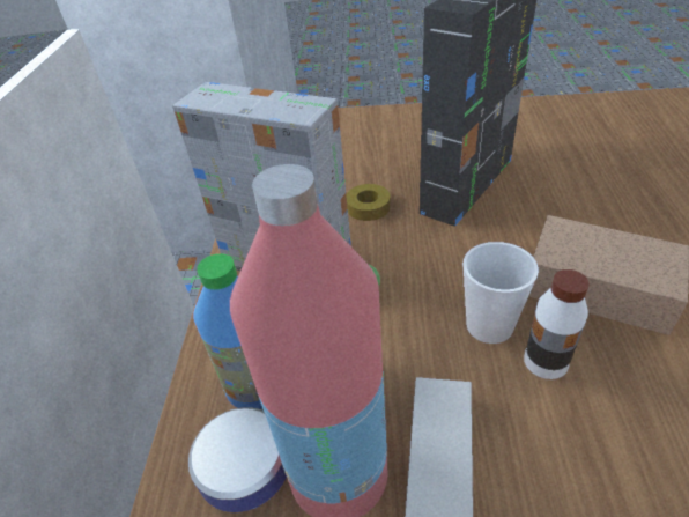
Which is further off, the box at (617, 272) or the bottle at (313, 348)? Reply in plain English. The box lies farther out.
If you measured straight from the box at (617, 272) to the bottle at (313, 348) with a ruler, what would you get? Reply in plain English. Around 16.2 inches.
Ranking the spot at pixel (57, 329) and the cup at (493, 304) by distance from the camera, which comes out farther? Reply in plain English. The spot at pixel (57, 329) is the more distant one.
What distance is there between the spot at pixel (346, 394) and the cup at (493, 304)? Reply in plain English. I get 9.6 inches.
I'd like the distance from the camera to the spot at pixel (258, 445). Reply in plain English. About 17.6 inches from the camera.
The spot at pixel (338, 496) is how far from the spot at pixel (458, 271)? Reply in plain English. It comes to 13.0 inches.
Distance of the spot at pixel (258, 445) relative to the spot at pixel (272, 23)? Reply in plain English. Somewhere around 61.5 inches.
